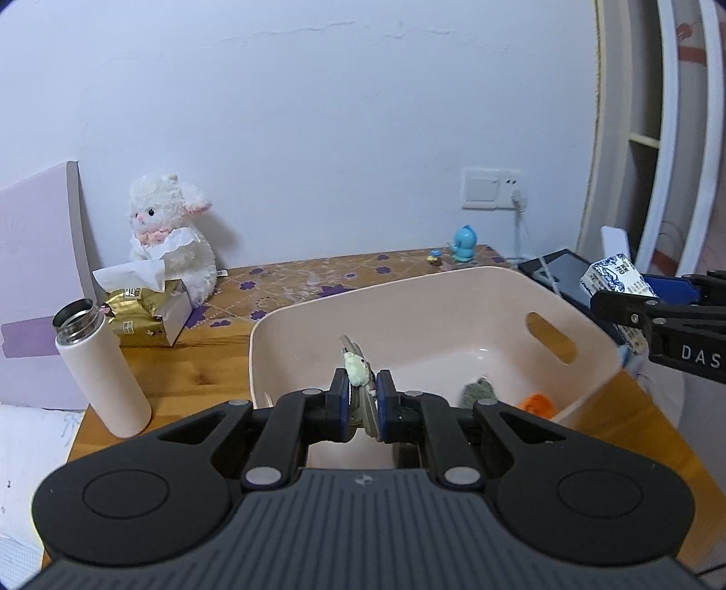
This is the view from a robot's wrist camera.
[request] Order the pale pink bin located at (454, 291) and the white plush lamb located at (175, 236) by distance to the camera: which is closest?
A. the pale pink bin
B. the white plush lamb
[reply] A.
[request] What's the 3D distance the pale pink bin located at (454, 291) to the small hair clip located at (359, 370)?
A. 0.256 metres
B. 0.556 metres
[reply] A.
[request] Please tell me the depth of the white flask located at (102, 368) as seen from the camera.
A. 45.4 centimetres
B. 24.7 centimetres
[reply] B.
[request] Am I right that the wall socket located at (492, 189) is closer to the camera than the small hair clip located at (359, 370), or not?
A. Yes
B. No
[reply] B.
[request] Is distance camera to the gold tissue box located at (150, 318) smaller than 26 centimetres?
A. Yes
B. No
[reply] B.
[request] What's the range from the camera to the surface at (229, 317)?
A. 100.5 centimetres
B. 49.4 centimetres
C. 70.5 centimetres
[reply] B.
